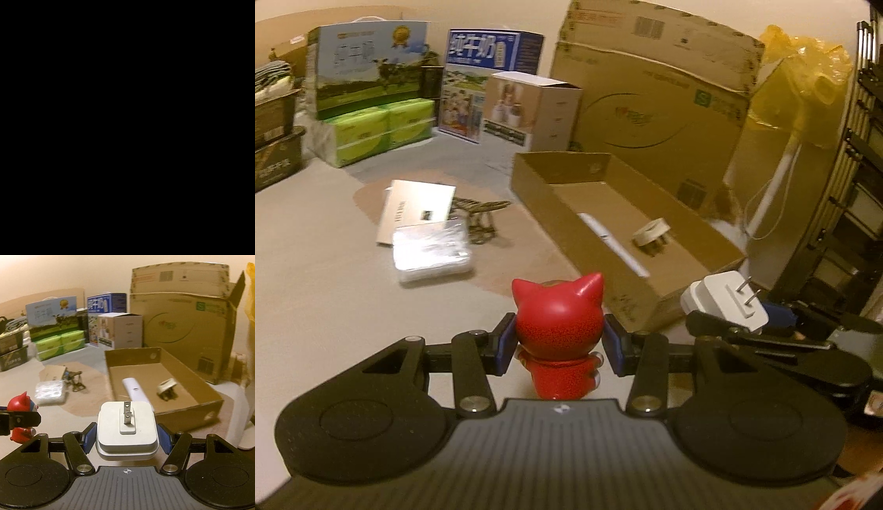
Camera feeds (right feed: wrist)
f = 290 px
The spot at pixel 726,230 — depth? -> 55.7 centimeters or so.
Straight-line distance, the red figurine at pixel 560,314 to the spot at pixel 726,230? -> About 56.2 centimeters, straight-line.
Taking 8 centimeters as the threshold, is the spot at pixel 725,287 beyond it from the camera? -> Yep.
how far between the spot at pixel 609,178 and the spot at pixel 690,85 -> Approximately 24.9 centimeters.
Can you tell how far the spot at pixel 376,188 is from the camera? -> About 40.9 centimeters from the camera.
how far apart the spot at pixel 553,178 and the spot at pixel 376,188 -> It's about 31.3 centimeters.
